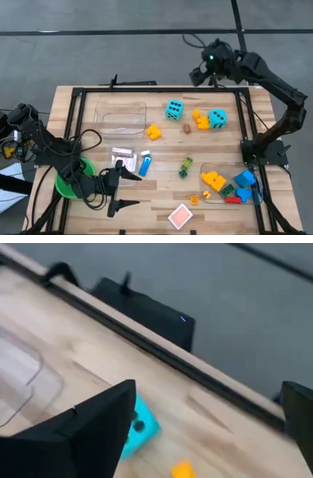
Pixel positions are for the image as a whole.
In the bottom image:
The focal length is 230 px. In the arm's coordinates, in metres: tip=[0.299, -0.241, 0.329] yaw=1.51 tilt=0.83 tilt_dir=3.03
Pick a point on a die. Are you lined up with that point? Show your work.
Die: pixel (137, 428)
Where the gripper would land, going straight down: (183, 447)
Offset right in the image: about -0.071 m
Offset up in the image: about 0.020 m
Image right, in the arm's axes = (cos(yaw), sin(yaw)) = (cos(1.51), sin(1.51)) = (0.061, 0.998)
Image up, in the arm's axes = (-sin(yaw), cos(yaw)) = (-0.998, 0.061)
Move = offset right * image right + offset up * image up = -0.071 * (0.061, 0.998) + 0.020 * (-0.998, 0.061) = (-0.024, -0.070) m
New position = tip + move = (0.299, -0.241) + (-0.024, -0.070) = (0.275, -0.311) m
Distance to move = sqrt((-0.024)^2 + (-0.070)^2) = 0.074 m
Lined up (within 0.02 m)? 0.074 >= 0.02, so no
